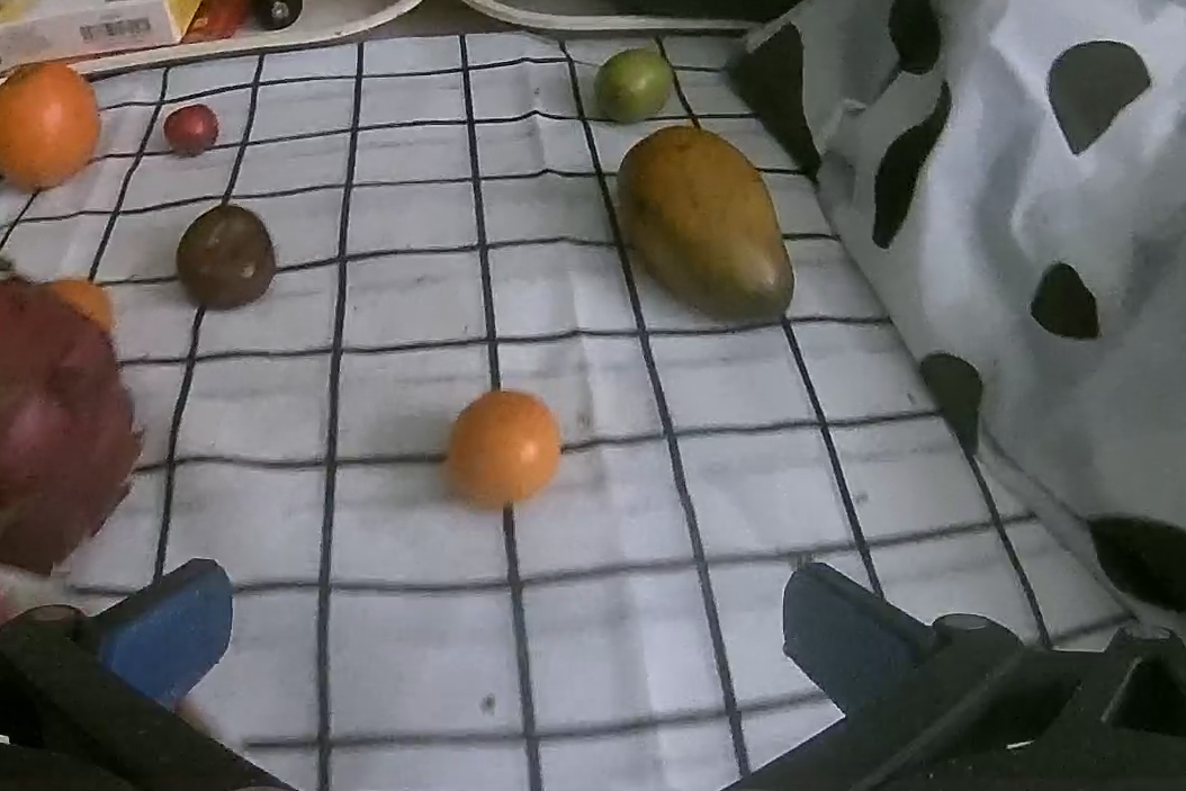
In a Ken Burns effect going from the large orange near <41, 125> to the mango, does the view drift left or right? Right.
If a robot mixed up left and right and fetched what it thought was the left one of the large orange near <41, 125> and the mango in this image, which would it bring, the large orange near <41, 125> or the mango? The mango.
